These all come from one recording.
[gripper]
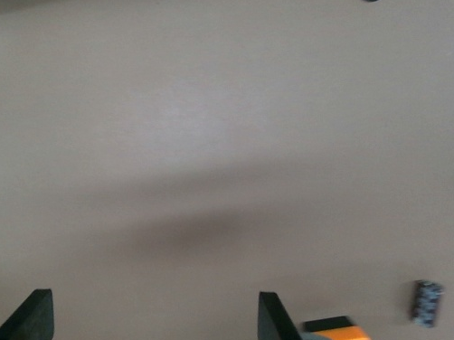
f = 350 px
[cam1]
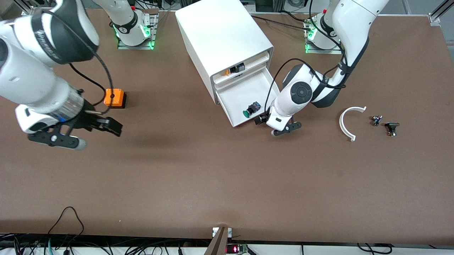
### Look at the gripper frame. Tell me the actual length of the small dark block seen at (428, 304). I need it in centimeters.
6.8 centimetres.

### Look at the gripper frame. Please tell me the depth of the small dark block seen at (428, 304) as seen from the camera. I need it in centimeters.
50.7 centimetres.

